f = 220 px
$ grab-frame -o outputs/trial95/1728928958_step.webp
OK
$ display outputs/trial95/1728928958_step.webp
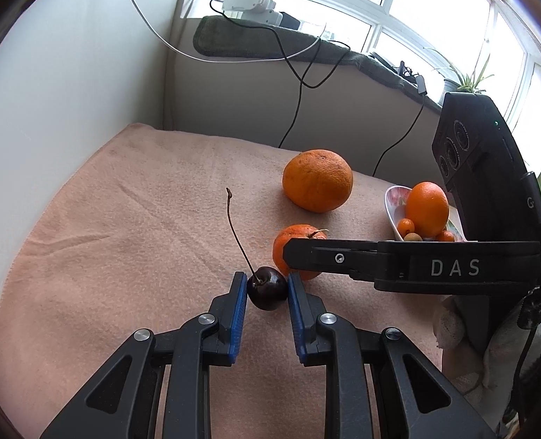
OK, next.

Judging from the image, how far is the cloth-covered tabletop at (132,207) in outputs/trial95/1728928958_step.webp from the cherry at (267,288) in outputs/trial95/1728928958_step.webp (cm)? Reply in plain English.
Around 14.3 centimeters, point to point.
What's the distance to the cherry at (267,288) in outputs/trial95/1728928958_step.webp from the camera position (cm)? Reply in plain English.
11.0 centimeters.
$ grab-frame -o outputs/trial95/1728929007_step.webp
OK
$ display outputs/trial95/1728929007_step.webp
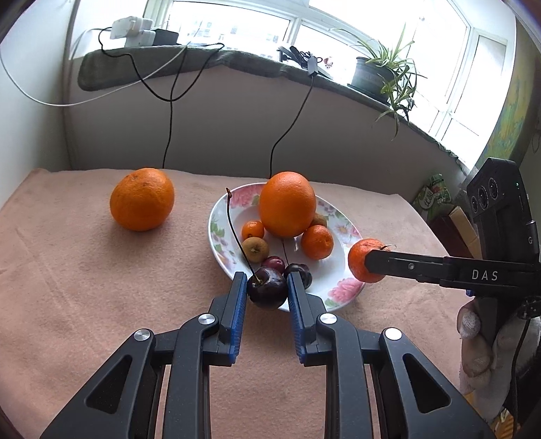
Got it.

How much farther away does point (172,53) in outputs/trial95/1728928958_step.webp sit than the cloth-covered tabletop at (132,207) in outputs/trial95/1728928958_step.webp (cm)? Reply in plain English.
Just about 12.5 centimeters.
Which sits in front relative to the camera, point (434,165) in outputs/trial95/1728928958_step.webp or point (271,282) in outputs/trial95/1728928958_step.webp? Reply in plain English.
Pretty sure it's point (271,282) in outputs/trial95/1728928958_step.webp.
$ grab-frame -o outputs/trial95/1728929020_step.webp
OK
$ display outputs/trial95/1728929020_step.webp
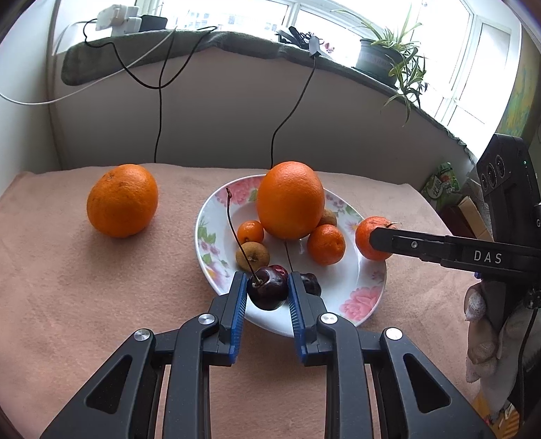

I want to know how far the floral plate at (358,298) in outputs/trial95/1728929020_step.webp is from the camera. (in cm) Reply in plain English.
Depth: 16.1 centimeters.
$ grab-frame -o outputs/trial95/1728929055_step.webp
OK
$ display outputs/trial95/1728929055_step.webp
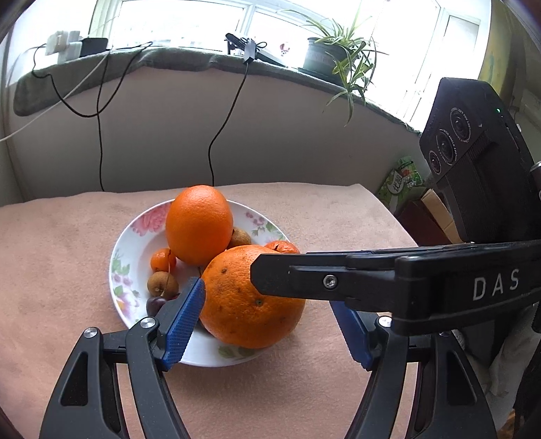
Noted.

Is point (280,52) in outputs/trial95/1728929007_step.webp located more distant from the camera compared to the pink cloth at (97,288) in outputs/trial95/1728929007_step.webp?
yes
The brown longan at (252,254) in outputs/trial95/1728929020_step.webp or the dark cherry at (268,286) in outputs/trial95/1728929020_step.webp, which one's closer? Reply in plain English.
The closer one is the dark cherry.
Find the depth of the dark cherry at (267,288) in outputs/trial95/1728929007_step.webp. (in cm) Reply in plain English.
It's roughly 11.3 centimeters from the lens.
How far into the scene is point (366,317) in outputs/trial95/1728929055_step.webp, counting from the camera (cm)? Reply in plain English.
Approximately 7.7 centimeters.
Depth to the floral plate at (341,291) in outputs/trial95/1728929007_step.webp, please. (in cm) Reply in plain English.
18.7 centimeters.
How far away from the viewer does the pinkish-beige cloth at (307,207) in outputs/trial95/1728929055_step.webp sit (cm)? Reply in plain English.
The depth is 33.7 centimeters.
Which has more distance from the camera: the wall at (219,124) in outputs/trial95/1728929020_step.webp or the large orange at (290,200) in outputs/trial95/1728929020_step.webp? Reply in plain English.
The wall is more distant.
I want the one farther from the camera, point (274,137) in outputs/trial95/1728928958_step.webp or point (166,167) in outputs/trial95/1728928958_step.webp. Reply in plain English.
Point (274,137) in outputs/trial95/1728928958_step.webp is more distant.
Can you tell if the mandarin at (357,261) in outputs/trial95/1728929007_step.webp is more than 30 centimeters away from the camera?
no
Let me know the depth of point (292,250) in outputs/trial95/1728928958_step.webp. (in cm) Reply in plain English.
Around 12.5 centimeters.
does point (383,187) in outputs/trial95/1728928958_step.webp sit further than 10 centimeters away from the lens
yes
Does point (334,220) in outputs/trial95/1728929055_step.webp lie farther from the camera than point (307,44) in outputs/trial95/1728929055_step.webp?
no
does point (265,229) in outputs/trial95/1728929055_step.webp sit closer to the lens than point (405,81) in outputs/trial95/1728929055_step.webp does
yes
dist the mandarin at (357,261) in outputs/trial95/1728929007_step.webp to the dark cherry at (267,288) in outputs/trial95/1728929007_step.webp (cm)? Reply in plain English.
Just about 9.0 centimeters.
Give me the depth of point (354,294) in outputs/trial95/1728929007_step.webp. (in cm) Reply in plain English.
I'd estimate 18.1 centimeters.
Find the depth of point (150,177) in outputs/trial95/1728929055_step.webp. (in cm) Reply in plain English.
The camera is 38.0 centimeters from point (150,177) in outputs/trial95/1728929055_step.webp.
